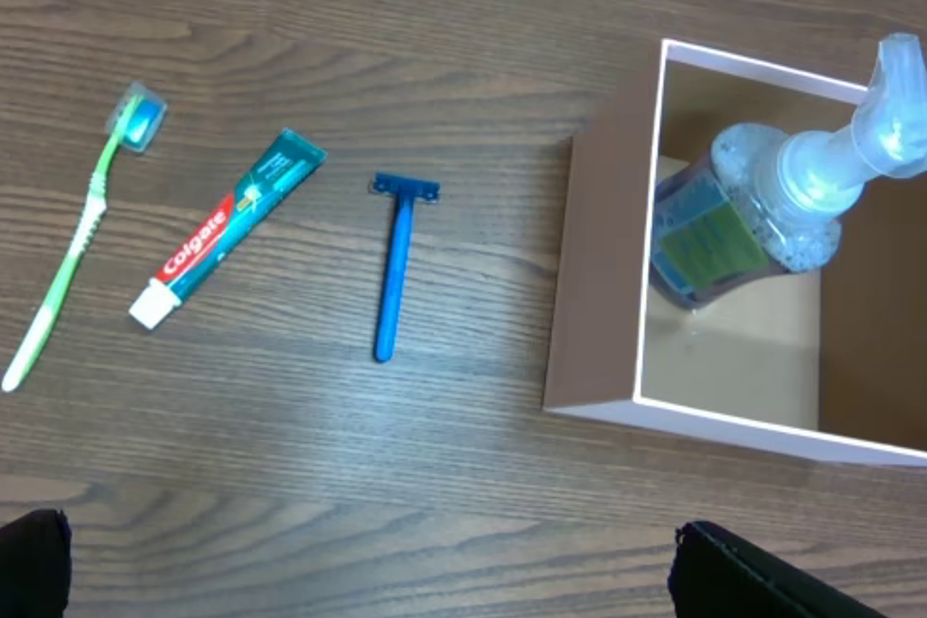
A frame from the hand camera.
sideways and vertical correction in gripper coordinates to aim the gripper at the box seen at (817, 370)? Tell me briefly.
You'd move 288 millimeters to the right and 130 millimeters down.

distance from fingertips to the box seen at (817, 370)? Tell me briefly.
I estimate 419 millimeters.

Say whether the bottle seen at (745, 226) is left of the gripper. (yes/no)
no

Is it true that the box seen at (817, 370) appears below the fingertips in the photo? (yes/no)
No.

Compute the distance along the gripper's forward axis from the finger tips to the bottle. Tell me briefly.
About 220 millimeters.

